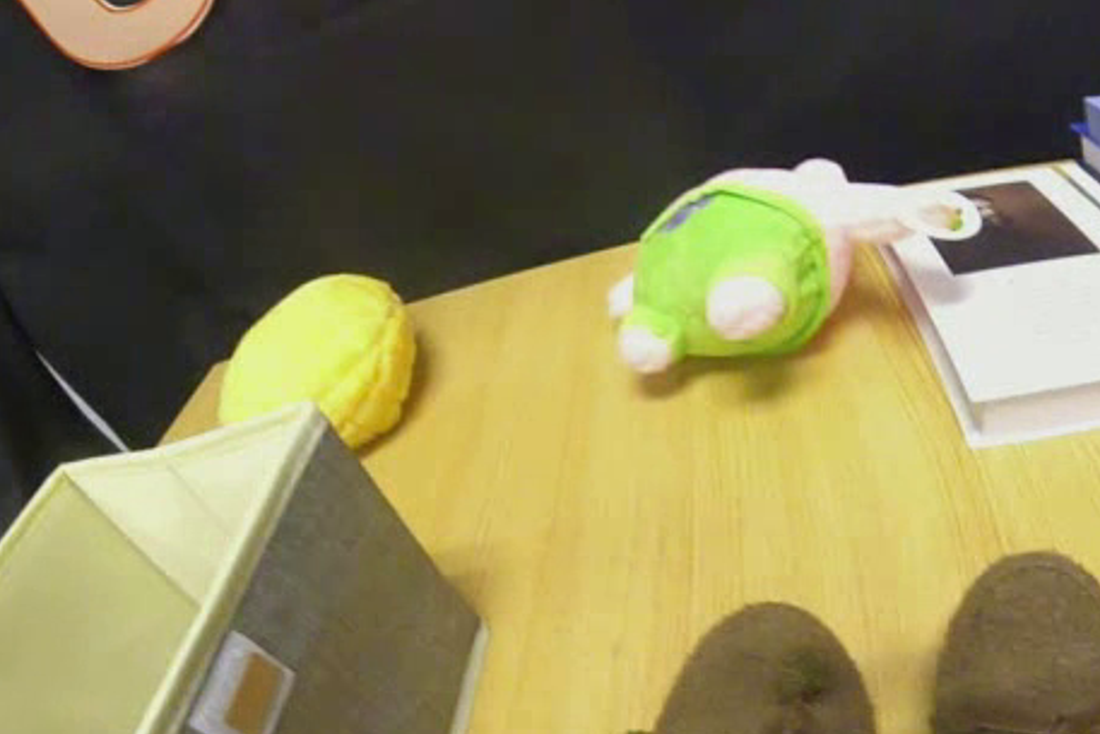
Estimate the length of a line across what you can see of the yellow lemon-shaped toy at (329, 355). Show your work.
Real size ≈ 12.8 cm
Opposite edges: (241, 339), (409, 370)
Size in the image = √((409 - 241)² + (370 - 339)²) = 171 px
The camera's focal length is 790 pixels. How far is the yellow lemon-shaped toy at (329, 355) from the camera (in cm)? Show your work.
Depth = focal length × real size / size in the image = 790 × 12.8 / 171 = 59.1 cm
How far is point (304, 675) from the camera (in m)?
0.266
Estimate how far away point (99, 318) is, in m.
0.988
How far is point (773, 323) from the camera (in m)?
0.380
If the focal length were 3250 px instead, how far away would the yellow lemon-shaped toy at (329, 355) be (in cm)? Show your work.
Depth = focal length × real size / size in the image = 3250 × 12.8 / 171 = 243.3 cm
